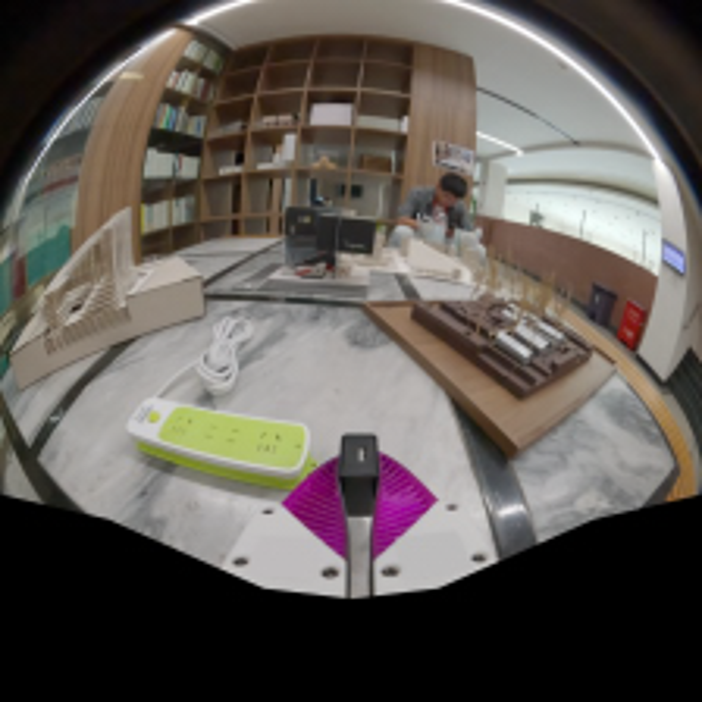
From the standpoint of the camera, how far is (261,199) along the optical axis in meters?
2.944

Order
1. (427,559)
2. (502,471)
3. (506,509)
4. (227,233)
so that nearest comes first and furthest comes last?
(427,559), (506,509), (502,471), (227,233)

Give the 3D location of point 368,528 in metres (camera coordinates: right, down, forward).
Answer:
(0.014, 0.145, 0.189)

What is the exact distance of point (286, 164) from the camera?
7.555 feet

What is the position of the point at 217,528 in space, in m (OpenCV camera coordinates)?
(-0.109, 0.145, 0.168)

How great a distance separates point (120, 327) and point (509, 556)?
0.657 meters

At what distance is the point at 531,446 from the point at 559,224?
7480 millimetres

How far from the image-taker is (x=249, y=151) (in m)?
2.211

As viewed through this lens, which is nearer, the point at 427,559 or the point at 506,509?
the point at 427,559

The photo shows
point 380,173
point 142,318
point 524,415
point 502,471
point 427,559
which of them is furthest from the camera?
point 380,173

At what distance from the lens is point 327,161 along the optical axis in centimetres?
231.1

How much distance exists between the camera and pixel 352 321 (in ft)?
1.764

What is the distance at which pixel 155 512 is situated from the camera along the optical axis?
0.159m

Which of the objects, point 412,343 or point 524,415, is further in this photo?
point 412,343

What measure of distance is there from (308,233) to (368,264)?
0.938 ft

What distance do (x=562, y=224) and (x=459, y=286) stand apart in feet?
22.417

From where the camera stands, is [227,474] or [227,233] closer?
[227,474]

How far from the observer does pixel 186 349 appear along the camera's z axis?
39.7cm

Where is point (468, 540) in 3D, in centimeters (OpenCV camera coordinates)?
(3.9, 6.4, 6.9)

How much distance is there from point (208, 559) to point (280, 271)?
806 mm

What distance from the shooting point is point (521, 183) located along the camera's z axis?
17.873 feet

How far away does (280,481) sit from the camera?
20.8 centimetres

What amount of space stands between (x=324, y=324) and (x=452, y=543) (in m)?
0.471
